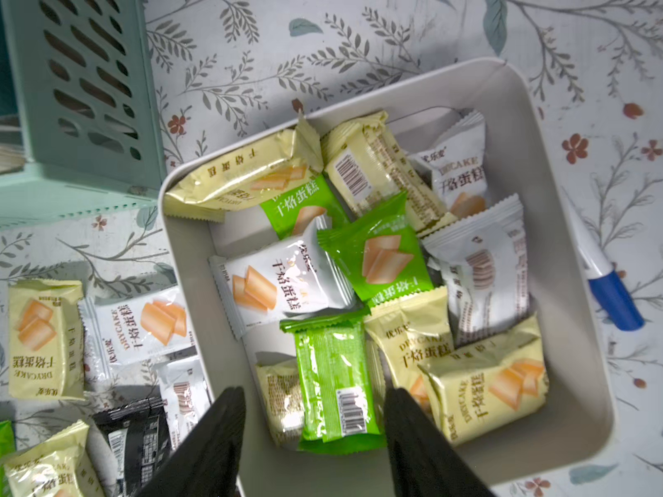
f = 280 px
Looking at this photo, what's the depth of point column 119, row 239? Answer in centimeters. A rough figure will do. 19 cm, roughly.
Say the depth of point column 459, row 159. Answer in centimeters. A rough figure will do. I'd say 17 cm.
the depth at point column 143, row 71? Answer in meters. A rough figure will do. Looks like 0.18 m.
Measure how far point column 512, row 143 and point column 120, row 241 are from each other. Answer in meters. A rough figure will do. I'd say 0.25 m.
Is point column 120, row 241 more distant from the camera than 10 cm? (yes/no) Yes
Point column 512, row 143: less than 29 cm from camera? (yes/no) Yes
